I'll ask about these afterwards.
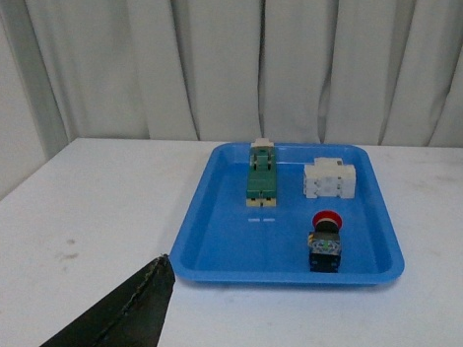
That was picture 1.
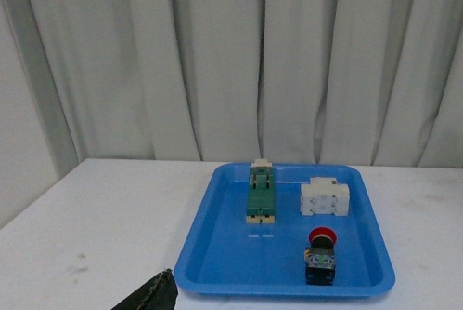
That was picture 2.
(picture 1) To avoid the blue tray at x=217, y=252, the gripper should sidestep right.
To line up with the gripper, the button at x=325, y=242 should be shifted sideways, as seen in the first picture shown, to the left.
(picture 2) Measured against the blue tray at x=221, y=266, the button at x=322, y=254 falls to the right in the image.
